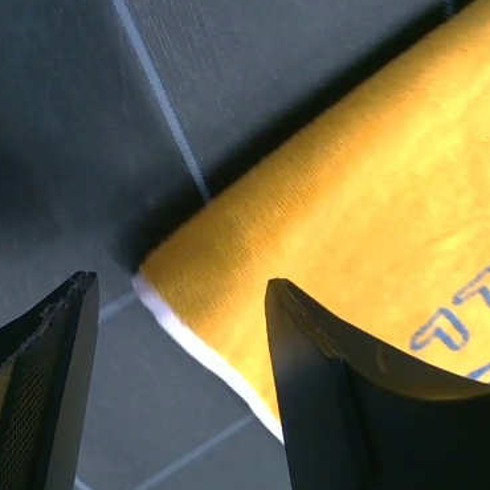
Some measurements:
Query: From fingertips to the yellow towel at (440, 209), what's the distance (millimeters)?
Result: 127
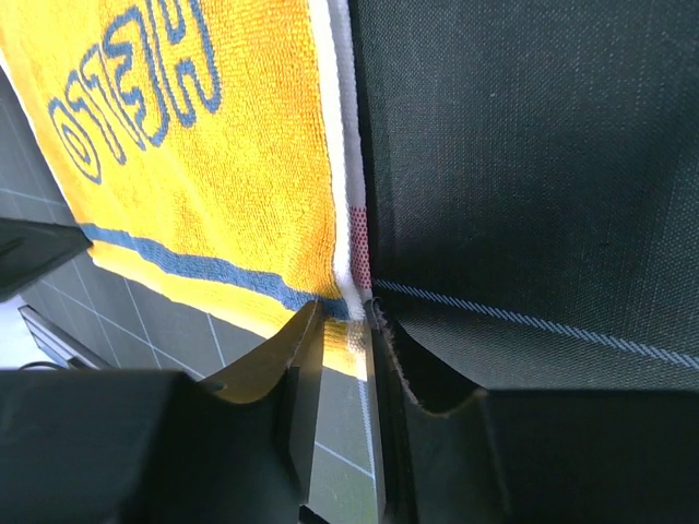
Query: From fingertips to the towel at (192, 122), what's the distance (millimeters)?
Result: 89
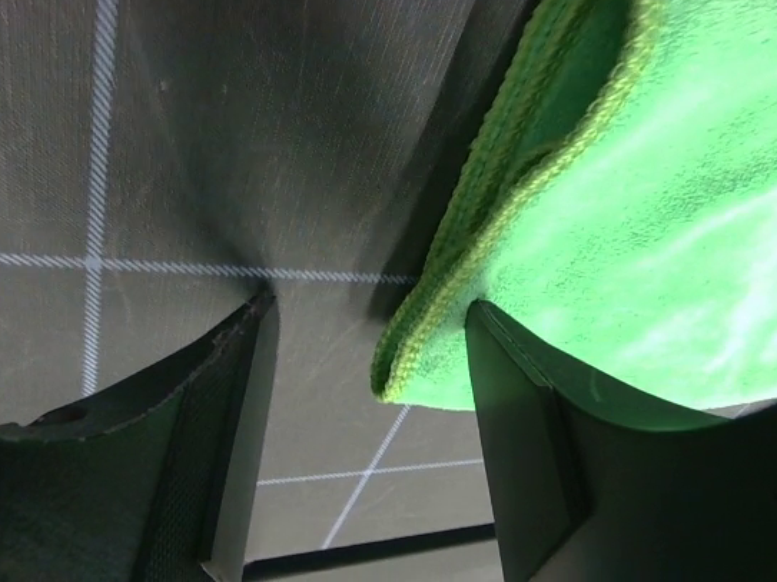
Query: From fingertips to the green towel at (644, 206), what's the distance (millimeters)?
Result: 75
